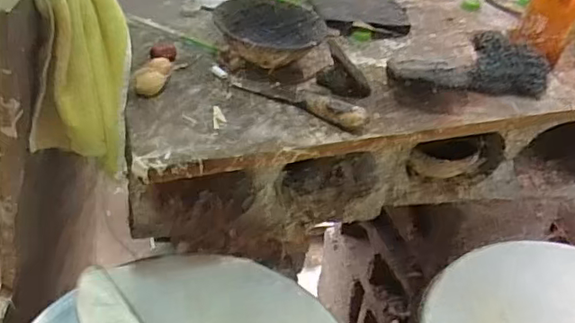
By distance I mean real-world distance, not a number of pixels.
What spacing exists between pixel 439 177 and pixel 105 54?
525 mm

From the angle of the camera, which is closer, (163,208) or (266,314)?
(266,314)

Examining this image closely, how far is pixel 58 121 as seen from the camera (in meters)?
0.623

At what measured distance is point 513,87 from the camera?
0.742m

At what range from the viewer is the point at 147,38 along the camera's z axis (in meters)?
0.771

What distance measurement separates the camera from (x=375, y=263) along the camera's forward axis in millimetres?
1223

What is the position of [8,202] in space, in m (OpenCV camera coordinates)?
(-0.311, 0.046, 0.616)

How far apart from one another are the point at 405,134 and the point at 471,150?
236 millimetres

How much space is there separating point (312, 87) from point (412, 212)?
0.396 m

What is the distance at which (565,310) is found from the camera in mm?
669

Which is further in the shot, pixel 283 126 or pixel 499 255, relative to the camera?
pixel 499 255

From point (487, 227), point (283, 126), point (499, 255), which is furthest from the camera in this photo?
point (487, 227)

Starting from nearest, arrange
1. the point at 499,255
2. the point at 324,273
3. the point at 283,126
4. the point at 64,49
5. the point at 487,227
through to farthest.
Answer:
the point at 64,49, the point at 283,126, the point at 499,255, the point at 487,227, the point at 324,273

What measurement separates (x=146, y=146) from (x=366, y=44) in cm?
37.9

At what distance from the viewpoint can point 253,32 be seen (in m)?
0.761

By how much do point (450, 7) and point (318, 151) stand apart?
0.462m

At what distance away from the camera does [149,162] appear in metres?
0.578

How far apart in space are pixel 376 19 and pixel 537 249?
0.388 m

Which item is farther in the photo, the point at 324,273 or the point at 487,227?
the point at 324,273

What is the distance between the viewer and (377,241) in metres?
1.177

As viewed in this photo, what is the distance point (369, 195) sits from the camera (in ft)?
2.697

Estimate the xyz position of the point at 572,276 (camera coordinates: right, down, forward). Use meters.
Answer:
(0.354, 0.143, 0.708)

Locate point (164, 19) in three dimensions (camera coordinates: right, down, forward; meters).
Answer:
(-0.187, -0.216, 0.840)
